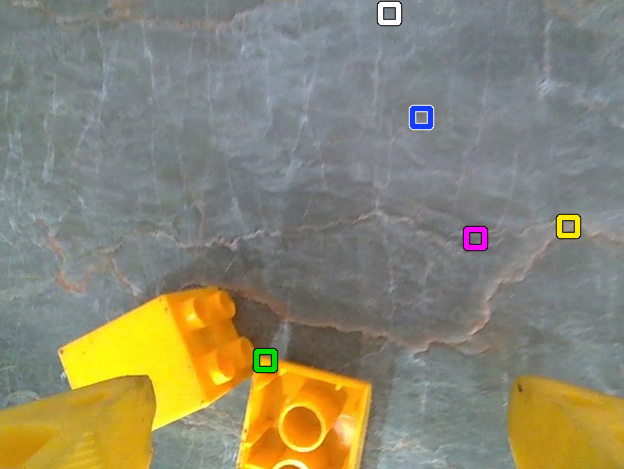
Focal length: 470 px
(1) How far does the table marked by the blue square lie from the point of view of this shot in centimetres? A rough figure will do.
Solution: 14 cm
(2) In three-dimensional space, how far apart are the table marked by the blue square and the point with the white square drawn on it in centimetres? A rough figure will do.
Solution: 4 cm
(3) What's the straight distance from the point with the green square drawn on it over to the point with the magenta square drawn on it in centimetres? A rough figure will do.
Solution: 7 cm
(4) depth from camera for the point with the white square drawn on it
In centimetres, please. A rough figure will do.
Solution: 15 cm
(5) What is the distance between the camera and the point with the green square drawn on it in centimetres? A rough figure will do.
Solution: 13 cm
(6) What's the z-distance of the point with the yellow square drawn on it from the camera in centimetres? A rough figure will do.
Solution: 13 cm
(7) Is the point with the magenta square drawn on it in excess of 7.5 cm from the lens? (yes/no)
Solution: yes
